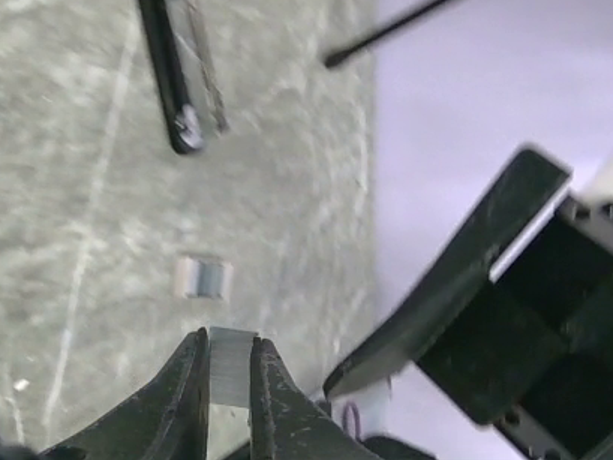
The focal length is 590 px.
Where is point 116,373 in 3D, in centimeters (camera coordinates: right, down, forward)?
(-12.9, 9.8, 38.3)

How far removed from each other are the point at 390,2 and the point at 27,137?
1.802ft

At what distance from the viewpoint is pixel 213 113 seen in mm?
458

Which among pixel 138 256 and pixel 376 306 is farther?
pixel 376 306

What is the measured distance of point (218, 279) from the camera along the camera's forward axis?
471 millimetres

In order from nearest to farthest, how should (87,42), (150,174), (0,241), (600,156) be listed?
(0,241)
(87,42)
(150,174)
(600,156)

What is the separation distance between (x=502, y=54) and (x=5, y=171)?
0.576 meters

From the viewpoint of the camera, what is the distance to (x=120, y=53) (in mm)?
379

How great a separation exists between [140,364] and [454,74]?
1.708ft

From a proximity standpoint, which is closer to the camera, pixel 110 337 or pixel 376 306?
pixel 110 337

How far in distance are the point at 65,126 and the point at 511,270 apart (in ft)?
0.849

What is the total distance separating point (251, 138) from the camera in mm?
512

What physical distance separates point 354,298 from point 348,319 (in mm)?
27

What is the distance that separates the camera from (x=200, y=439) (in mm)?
109

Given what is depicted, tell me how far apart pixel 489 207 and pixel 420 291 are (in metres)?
0.043

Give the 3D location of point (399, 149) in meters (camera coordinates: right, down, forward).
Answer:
(0.117, -0.102, 0.773)

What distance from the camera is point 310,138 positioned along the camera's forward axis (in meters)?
0.603

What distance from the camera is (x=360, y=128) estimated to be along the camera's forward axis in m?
0.707

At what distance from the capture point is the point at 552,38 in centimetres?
67.9

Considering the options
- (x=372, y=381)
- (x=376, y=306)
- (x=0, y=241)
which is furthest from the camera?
(x=376, y=306)

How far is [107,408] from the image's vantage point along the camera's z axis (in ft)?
1.239

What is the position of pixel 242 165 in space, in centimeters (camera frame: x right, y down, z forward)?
(-5.5, -5.4, 50.2)

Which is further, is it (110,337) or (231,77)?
(231,77)
